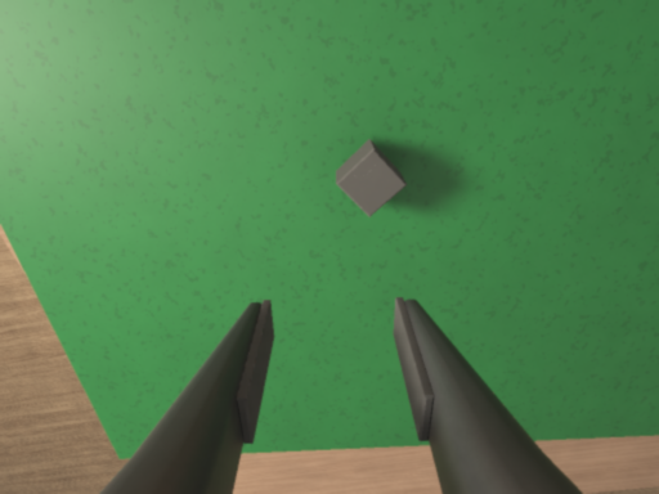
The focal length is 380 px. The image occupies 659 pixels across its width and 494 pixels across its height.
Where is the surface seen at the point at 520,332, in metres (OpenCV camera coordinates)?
(0.151, 0.067, 0.301)

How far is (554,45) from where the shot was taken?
213mm

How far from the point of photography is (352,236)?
0.266 m

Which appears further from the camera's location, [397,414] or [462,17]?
[397,414]

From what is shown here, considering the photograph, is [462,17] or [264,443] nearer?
[462,17]

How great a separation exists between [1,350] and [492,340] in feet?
6.014

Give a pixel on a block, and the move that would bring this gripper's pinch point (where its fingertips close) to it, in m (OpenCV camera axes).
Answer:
(370, 178), offset (0.022, -0.060, 0.106)

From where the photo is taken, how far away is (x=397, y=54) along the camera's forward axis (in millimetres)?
216

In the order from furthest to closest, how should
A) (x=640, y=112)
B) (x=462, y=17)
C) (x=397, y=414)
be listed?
1. (x=397, y=414)
2. (x=640, y=112)
3. (x=462, y=17)

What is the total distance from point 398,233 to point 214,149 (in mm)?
133

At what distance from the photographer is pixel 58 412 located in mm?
1612

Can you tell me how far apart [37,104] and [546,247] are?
13.40 inches

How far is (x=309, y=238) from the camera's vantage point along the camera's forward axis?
0.877ft

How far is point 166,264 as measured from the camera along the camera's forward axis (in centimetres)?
27.8

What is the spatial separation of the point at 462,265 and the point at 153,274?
0.740ft

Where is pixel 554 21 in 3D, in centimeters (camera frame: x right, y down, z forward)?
(12.2, -12.2, 20.7)

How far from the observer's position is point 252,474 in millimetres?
385

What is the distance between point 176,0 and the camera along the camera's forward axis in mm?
205
